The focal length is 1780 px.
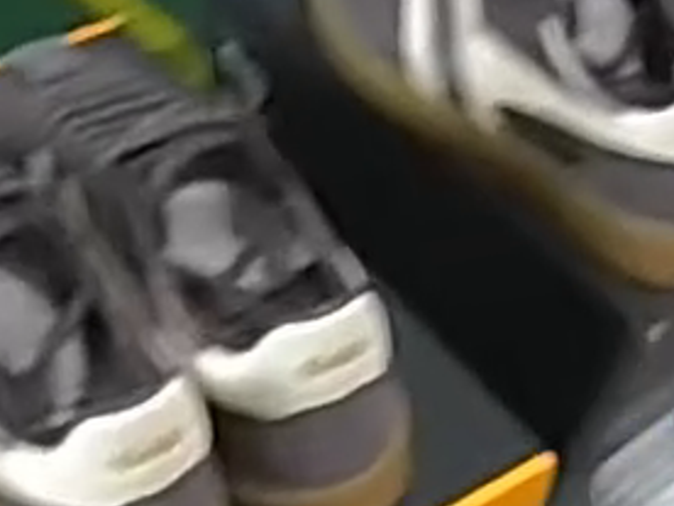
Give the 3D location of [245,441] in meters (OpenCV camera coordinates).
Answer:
(-0.031, 0.064, 0.604)

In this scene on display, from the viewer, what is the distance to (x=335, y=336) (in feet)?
1.883

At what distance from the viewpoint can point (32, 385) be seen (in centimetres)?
60.5

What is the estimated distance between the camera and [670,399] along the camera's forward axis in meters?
0.410

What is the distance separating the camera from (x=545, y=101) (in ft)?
2.338

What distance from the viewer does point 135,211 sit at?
0.611 meters

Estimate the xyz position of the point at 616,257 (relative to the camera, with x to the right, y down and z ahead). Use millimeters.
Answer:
(117, 2, 736)

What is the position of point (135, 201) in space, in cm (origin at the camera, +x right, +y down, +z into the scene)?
(-6.8, -1.7, 61.1)

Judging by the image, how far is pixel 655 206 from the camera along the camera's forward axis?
0.698m

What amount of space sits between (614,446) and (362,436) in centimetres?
21.7

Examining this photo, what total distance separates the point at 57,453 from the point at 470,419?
0.698ft

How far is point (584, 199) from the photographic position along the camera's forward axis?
2.381 feet

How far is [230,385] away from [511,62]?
0.216 metres

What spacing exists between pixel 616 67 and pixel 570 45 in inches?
1.80

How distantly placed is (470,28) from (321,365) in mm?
220

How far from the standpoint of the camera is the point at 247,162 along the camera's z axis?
63.3 centimetres

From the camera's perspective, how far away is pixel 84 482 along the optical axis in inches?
21.32

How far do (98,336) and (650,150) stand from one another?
0.723ft
